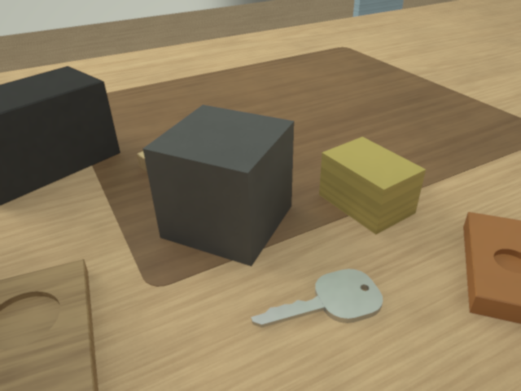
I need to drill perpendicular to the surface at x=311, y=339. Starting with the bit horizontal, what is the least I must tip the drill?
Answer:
roughly 90°
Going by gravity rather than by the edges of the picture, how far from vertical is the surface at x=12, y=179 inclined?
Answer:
roughly 0°
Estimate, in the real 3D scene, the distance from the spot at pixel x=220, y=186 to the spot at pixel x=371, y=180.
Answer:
roughly 0.08m
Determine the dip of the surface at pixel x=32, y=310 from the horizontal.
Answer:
roughly 0°
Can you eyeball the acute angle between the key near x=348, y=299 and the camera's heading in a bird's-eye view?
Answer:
roughly 73°
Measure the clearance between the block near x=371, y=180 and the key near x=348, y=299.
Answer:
roughly 0.03m
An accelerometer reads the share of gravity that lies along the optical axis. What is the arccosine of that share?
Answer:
roughly 55°
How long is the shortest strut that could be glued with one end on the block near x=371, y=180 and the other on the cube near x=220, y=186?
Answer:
roughly 0.02m
